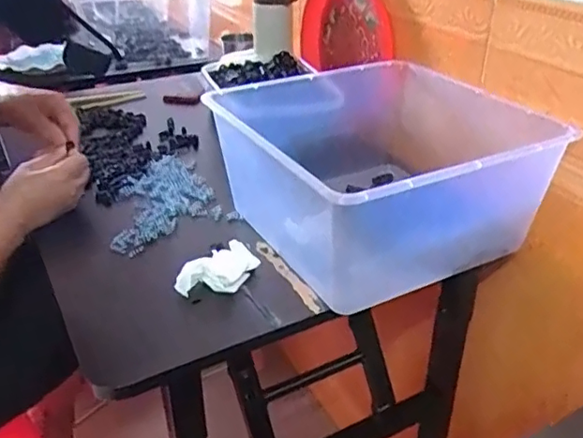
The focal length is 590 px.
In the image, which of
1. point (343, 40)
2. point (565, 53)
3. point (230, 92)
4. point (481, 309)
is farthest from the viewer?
point (343, 40)

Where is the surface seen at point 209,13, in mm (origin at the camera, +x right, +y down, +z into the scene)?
(-168, -420, 1209)

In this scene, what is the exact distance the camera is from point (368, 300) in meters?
0.557

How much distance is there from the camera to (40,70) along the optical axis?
110.0cm

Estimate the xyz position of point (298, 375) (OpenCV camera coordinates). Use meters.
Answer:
(0.008, 0.181, 0.676)

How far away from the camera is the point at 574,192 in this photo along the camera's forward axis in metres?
0.679

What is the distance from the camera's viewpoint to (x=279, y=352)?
656 millimetres

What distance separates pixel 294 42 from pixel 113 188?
39.0 centimetres

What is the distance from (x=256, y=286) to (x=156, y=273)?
0.436ft

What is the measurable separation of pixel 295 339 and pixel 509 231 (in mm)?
260

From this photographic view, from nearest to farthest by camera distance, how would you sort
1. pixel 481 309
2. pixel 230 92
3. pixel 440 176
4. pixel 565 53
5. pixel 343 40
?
pixel 440 176 < pixel 565 53 < pixel 230 92 < pixel 481 309 < pixel 343 40

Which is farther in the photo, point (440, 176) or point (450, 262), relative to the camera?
point (450, 262)

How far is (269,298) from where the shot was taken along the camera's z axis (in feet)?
1.899

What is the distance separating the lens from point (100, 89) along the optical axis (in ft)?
3.337

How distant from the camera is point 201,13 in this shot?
1.193 meters

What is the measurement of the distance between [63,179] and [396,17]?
46.5cm

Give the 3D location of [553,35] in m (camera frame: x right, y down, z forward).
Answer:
(0.259, -0.181, 0.579)

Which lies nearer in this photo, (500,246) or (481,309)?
(500,246)

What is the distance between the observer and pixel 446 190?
0.507 metres

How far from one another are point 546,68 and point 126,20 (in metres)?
0.979

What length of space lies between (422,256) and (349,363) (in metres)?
0.221

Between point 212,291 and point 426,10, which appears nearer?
point 212,291

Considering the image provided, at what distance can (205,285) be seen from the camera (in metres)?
0.593
